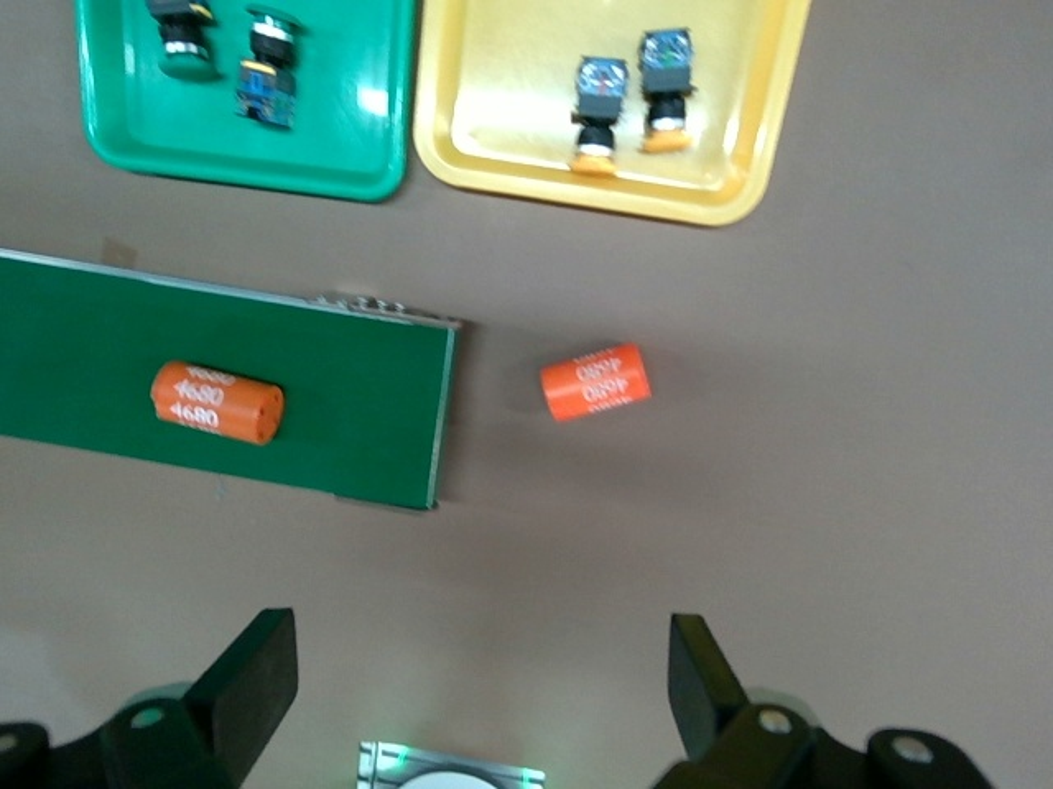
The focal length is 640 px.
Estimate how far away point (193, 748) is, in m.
0.098
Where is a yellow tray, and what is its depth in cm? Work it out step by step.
Pixel: (496, 130)
Edges: (417, 112), (783, 112)
Size in pixels = 783 - 417 = 366 px
Actual size ≈ 26.7 cm
Distance from the camera = focal length * actual size / size in pixels = 640 * 26.7 / 366 = 46.7 cm
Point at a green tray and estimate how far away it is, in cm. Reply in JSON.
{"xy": [89, 332], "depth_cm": 48.7}
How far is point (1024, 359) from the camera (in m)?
0.515
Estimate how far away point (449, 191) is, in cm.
51.1
